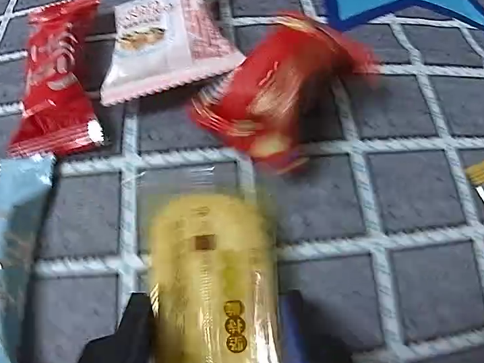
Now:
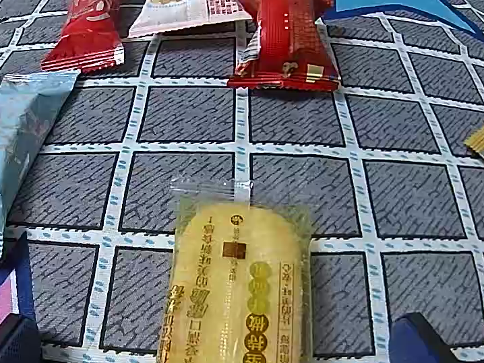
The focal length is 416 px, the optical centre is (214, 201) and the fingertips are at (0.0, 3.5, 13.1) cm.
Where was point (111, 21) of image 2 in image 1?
[78, 82]
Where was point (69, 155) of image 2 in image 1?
[65, 280]
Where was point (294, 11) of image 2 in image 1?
[302, 61]
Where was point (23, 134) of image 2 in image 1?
[8, 266]
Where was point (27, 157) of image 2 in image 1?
[19, 290]
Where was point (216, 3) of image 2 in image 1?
[201, 44]
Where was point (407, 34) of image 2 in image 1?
[424, 46]
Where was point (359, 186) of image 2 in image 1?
[384, 286]
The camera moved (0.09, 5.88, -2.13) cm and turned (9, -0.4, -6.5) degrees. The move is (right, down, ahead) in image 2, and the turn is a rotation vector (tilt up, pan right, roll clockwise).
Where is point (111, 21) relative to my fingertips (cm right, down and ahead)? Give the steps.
Match in image 1: (78, 82)
Lens distortion: too large to triangulate
Estimated depth: about 18.2 cm
Right of the camera: about -4.9 cm
Down from the camera: about -8.6 cm
From the fingertips = (right, down, depth) - fingertips = (-4.9, -8.6, 18.2) - (0.0, 3.5, 13.1) = (-4.9, -12.1, 5.1) cm
Would closing now pinch that exact spot? no
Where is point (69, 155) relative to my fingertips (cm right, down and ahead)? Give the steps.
Match in image 1: (65, 280)
Lens distortion: large, but it has little effect on this depth
Corrected for the turn = (65, 280) rotated by (-9, 0.4, 6.5) degrees = (50, 332)
Parallax in y = 332 - 155 = 177 px
Pixels from centre = 332 - 201 = 131 px
Depth = (focal length * move down - pixels from centre * move ahead) / parallax = (416 * 5.88 - 131 * (-2.13)) / 177 = (2446.08 - (-279.03)) / 177 = 2725.11 / 177 = 15.4 cm
Right of the camera: about -5.6 cm
Down from the camera: about -1.8 cm
From the fingertips = (right, down, depth) - fingertips = (-5.6, -1.8, 15.4) - (0.0, 3.5, 13.1) = (-5.6, -5.3, 2.3) cm
Would closing now pinch that exact spot? no
